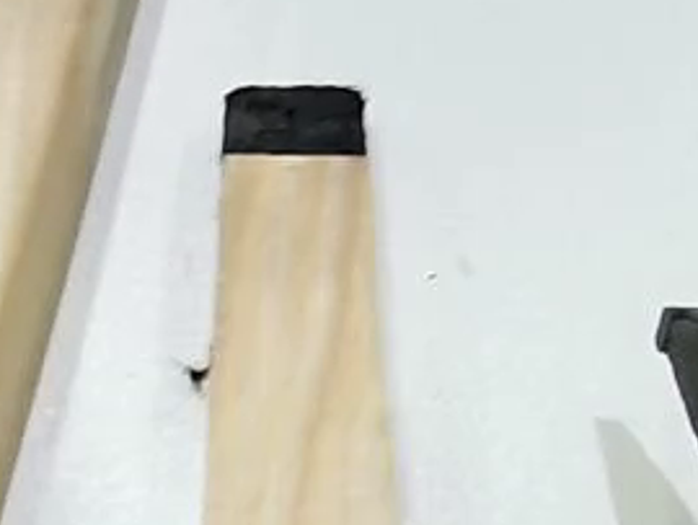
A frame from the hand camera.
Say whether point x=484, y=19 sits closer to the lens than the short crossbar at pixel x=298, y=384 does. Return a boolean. false
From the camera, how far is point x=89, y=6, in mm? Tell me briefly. Relative to the camera, point x=89, y=6 sits at a depth of 134mm.
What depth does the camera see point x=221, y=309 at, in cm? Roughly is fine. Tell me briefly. Seen from the camera, point x=221, y=309 lies at a depth of 11cm.
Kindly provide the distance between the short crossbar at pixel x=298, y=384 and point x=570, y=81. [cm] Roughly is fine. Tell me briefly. The short crossbar at pixel x=298, y=384 and point x=570, y=81 are 8cm apart.
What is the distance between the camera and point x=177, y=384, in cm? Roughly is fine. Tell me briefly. From where the picture was taken, point x=177, y=384 is about 12cm away.
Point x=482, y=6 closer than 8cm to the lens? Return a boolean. false
